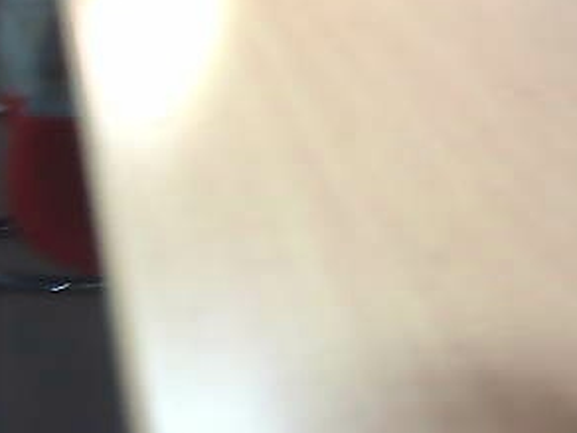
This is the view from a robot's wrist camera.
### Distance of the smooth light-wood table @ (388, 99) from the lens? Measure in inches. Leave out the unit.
27.6

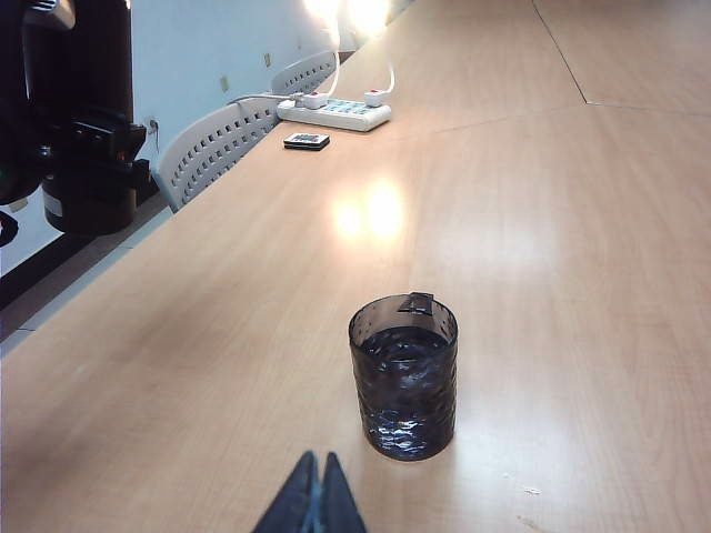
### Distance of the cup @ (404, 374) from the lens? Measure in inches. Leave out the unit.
13.1

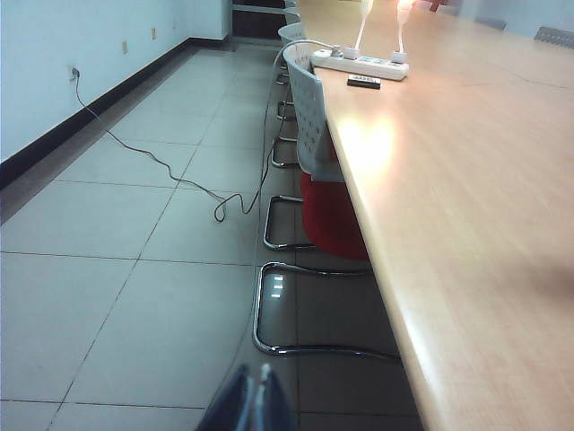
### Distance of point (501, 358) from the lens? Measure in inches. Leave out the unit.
11.4

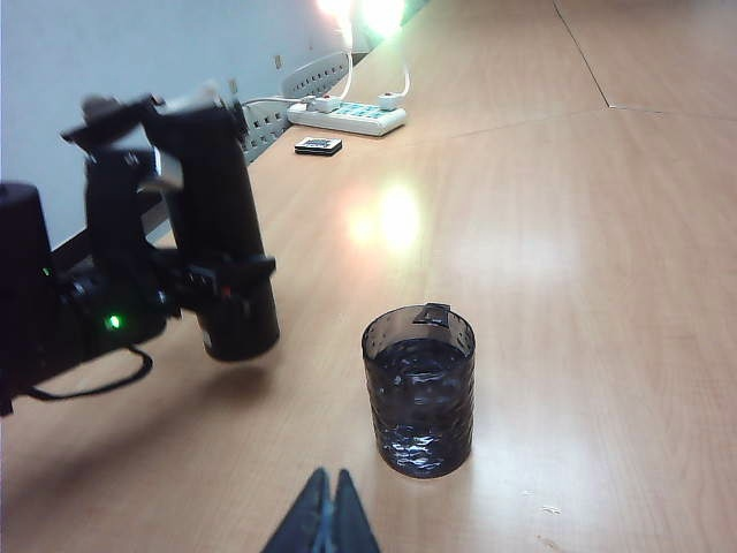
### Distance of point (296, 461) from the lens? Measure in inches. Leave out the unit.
15.6

